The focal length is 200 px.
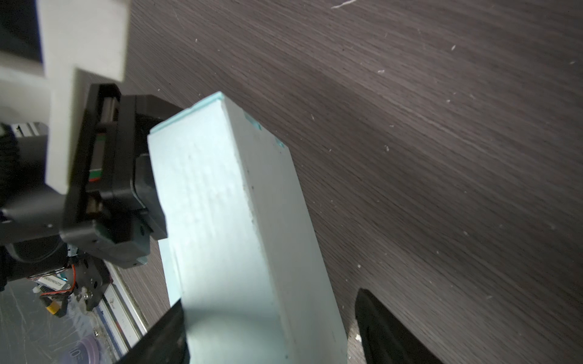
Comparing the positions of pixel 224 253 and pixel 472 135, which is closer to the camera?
pixel 224 253

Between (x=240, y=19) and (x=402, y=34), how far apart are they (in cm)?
14.8

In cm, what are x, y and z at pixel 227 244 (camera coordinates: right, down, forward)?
(-1.8, 2.0, 7.2)

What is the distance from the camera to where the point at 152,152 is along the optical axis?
86 millimetres

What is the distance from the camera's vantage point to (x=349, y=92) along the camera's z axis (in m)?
0.16

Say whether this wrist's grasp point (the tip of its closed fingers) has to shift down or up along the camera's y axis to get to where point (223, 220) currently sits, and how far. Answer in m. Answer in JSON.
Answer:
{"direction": "up", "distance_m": 0.038}

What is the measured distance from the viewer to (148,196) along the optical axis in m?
0.10

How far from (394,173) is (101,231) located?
0.17 metres

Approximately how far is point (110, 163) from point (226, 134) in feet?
0.24

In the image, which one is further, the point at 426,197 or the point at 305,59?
the point at 305,59

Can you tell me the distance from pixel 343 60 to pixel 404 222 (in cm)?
12.4

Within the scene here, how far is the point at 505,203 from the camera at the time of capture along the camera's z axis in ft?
0.40

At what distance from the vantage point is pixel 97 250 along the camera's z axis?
10.4cm

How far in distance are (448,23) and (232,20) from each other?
183 mm

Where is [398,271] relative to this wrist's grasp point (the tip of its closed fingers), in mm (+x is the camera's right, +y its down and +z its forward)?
(85, 7, 48)

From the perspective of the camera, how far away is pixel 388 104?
14.7 cm

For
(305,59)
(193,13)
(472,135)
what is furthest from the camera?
(193,13)

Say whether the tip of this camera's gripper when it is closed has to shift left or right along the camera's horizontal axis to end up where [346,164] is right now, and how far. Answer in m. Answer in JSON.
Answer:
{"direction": "right", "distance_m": 0.054}

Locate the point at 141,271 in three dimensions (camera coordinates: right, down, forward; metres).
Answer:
(-0.171, 0.102, 0.255)

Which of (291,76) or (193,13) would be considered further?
(193,13)

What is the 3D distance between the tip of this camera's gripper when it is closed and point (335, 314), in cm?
7.4

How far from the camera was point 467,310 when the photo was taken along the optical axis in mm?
126

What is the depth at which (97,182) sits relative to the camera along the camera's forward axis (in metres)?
0.10

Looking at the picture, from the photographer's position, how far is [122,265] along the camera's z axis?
0.13 metres

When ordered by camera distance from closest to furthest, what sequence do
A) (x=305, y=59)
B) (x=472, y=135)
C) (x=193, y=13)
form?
(x=472, y=135)
(x=305, y=59)
(x=193, y=13)

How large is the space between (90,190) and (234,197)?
0.254ft

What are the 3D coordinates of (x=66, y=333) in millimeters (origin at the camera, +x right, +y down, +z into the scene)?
(-330, 219, 316)
